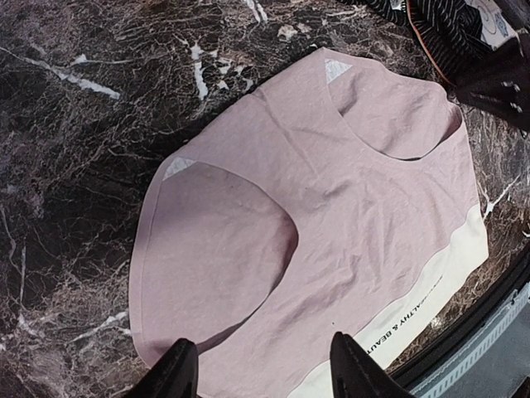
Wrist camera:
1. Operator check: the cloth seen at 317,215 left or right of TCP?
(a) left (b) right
(b) right
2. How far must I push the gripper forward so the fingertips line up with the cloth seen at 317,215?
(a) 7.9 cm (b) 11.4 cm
(b) 11.4 cm
